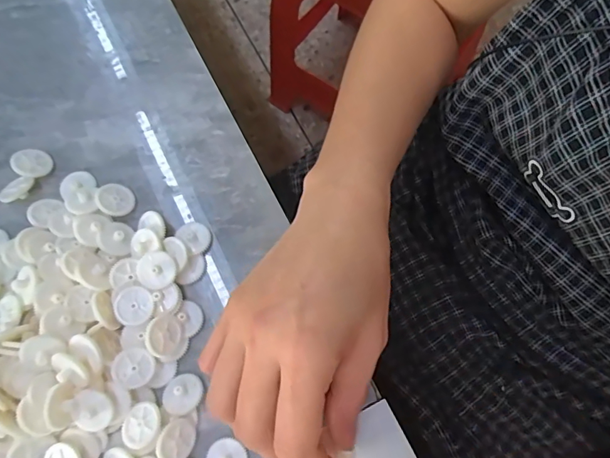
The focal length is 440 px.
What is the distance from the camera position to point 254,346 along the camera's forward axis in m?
0.191

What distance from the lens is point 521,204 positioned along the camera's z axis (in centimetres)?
29.2

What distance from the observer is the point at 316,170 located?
9.61 inches

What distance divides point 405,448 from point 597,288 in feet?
0.537

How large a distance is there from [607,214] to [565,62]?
7.8cm

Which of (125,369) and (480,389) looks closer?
(125,369)

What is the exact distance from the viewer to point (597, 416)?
33.7cm

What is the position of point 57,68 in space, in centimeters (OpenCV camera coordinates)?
(-17.1, -11.1, 30.1)

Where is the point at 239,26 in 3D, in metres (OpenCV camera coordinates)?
(-0.185, -0.572, 1.237)

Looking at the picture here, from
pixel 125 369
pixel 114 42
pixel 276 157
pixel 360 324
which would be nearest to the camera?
pixel 360 324

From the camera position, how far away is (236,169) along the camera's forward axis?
0.277 m

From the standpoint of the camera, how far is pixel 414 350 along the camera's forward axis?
1.127 ft

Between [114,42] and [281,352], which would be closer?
[281,352]

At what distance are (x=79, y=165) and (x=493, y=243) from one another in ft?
0.963

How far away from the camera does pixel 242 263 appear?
10.30 inches

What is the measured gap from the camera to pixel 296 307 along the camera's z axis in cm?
18.7

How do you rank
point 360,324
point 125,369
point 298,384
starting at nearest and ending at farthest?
point 298,384
point 360,324
point 125,369

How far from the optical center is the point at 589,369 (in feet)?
1.067

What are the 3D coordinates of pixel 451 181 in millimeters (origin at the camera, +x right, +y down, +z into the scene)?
(121, -40, 361)

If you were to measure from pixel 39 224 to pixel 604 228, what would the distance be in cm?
31.2

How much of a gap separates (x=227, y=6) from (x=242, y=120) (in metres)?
0.400

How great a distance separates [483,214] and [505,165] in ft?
0.143

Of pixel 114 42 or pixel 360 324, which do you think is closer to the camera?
pixel 360 324
